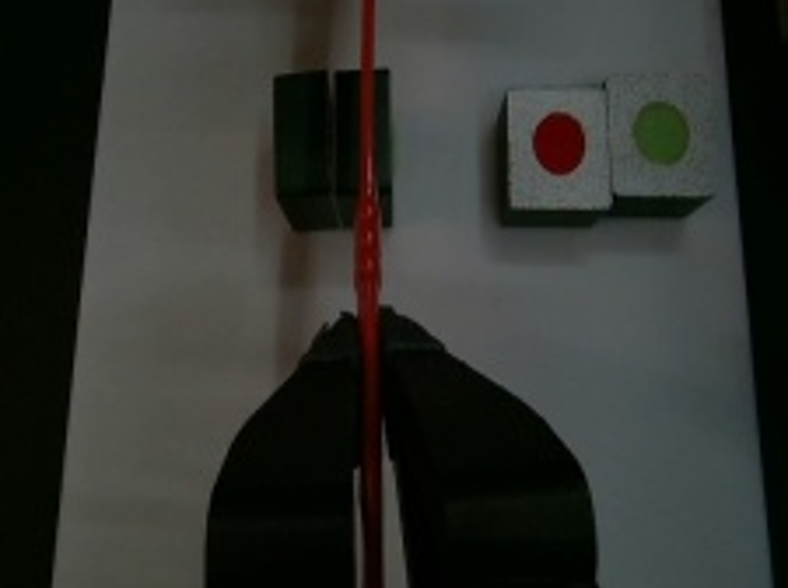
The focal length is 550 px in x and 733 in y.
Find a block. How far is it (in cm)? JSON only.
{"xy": [663, 124], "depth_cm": 17.9}
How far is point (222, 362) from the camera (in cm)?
20.5
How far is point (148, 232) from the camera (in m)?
0.216
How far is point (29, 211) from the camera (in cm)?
22.1
